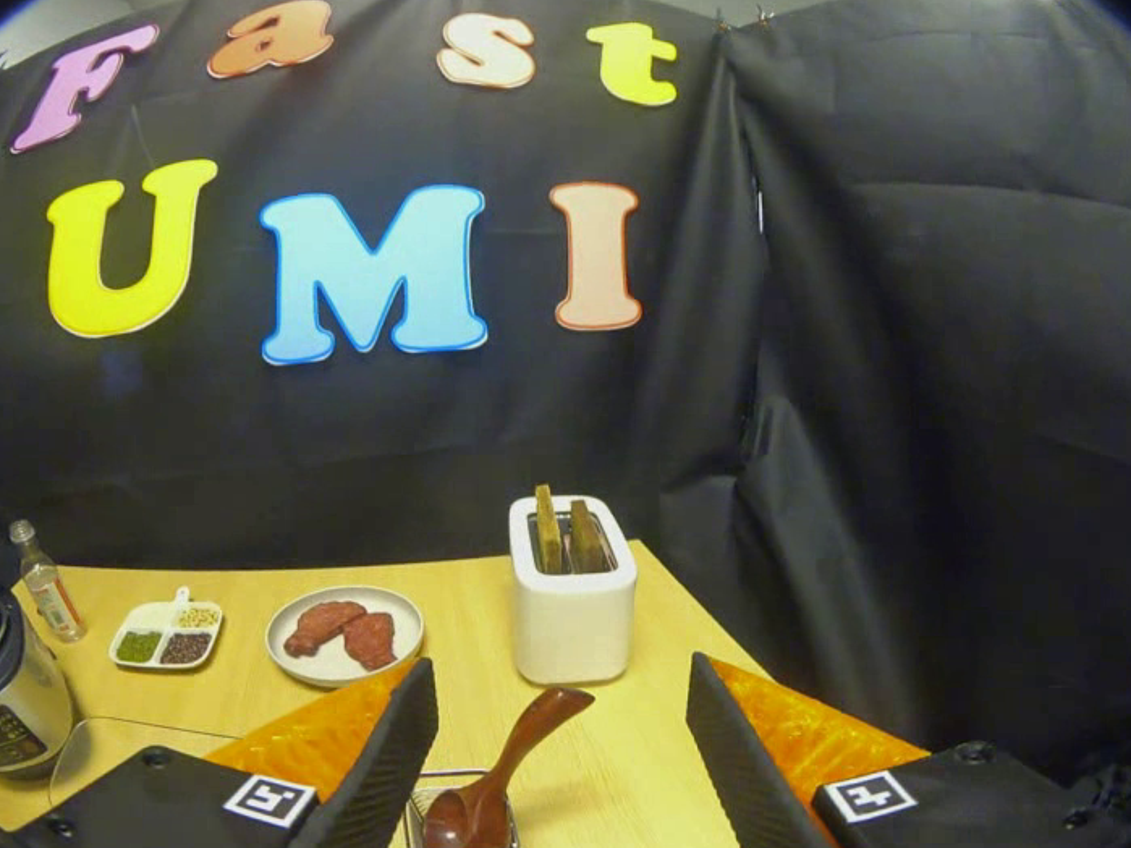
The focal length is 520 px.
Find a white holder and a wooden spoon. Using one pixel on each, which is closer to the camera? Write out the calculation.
White holder: at (575, 609), depth: about 47.2 cm
Wooden spoon: at (466, 816), depth: about 26.7 cm
Comparison: 26.7 < 47.2
Answer: wooden spoon
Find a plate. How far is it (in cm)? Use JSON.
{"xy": [330, 670], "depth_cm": 51.2}
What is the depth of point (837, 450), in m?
0.85
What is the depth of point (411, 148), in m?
0.71
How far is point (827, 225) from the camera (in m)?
0.80
